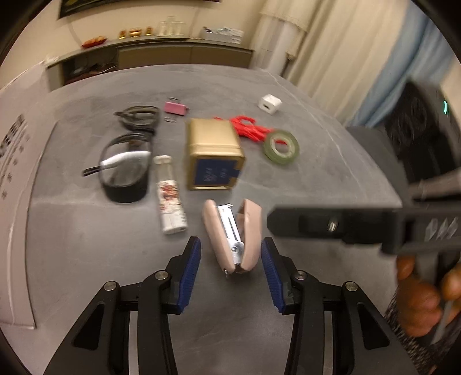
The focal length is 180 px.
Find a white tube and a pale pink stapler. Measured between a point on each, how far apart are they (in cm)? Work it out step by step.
White tube: pixel (170, 202), depth ≈ 14.1 cm
Pale pink stapler: pixel (230, 234), depth ≈ 12.3 cm
Difference across the image ≈ 5.4 cm
Depth difference = 14.1 - 12.3 = 1.8 cm
Total distance = √(difference across the image² + depth difference²) = √(5.4² + 1.8²) = 5.7 cm
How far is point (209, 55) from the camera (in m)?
1.122
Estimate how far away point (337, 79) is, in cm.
112.5
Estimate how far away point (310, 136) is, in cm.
30.1
